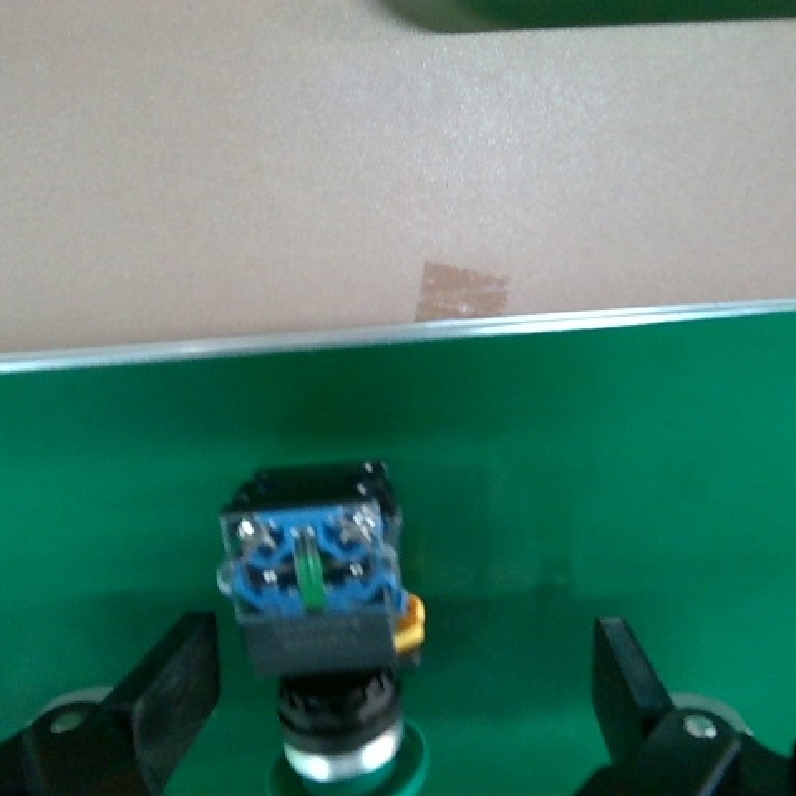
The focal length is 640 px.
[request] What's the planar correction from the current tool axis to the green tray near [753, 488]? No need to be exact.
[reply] Right 9 centimeters and up 4 centimeters
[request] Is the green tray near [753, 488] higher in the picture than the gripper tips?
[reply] Yes
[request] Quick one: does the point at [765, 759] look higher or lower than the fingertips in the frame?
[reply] Lower
